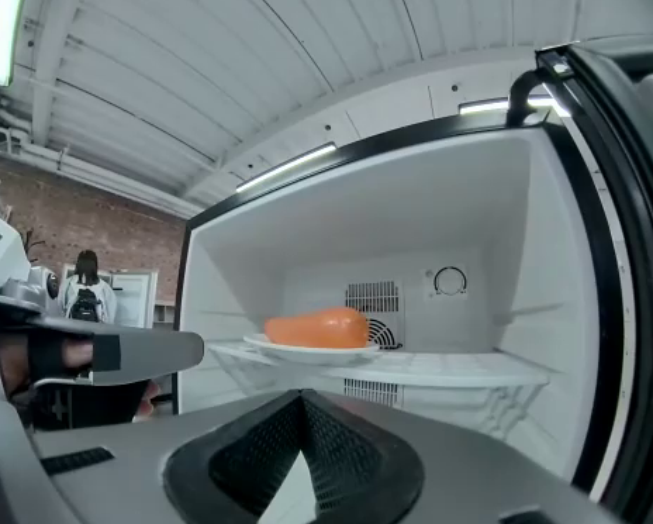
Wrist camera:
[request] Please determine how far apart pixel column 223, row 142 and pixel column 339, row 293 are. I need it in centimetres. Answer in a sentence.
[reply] The distance separating pixel column 223, row 142 and pixel column 339, row 293 is roughly 239.3 cm.
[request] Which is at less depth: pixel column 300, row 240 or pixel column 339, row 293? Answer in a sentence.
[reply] Checking pixel column 300, row 240 against pixel column 339, row 293, the one with less depth is pixel column 300, row 240.
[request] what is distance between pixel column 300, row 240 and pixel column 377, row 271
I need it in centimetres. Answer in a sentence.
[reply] The direct distance between pixel column 300, row 240 and pixel column 377, row 271 works out to 14.0 cm.
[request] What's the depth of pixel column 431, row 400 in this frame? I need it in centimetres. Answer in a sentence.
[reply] From where the picture was taken, pixel column 431, row 400 is about 25.7 cm away.
